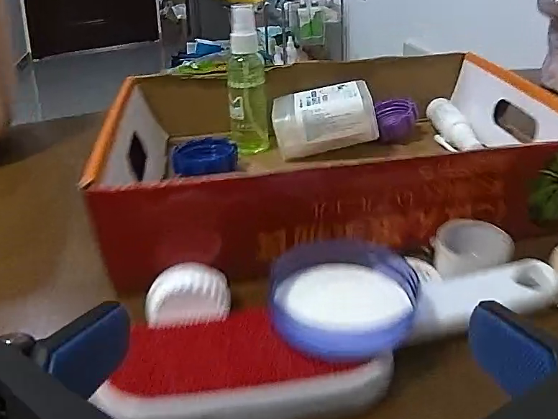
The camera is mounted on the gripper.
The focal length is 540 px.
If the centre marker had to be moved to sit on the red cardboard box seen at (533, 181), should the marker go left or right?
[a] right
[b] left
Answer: a
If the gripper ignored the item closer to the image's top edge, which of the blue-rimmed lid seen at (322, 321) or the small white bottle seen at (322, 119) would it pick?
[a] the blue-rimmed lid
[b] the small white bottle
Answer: a
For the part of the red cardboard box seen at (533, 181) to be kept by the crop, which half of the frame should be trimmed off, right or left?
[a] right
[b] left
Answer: b
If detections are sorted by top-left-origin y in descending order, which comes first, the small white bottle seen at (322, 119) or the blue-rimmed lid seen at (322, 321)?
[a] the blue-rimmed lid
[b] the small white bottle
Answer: a
